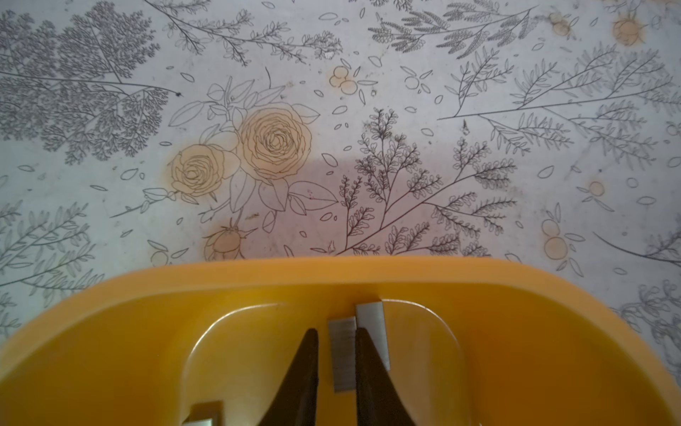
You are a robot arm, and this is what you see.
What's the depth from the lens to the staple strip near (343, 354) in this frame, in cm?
The staple strip near (343, 354) sits about 10.5 cm away.
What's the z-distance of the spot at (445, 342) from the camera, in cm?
Approximately 11.2 cm.
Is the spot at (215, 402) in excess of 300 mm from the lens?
no
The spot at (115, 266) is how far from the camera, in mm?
Depth: 113 mm.
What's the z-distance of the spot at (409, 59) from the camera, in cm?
Looks like 14.1 cm.
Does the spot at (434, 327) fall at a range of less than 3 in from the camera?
no
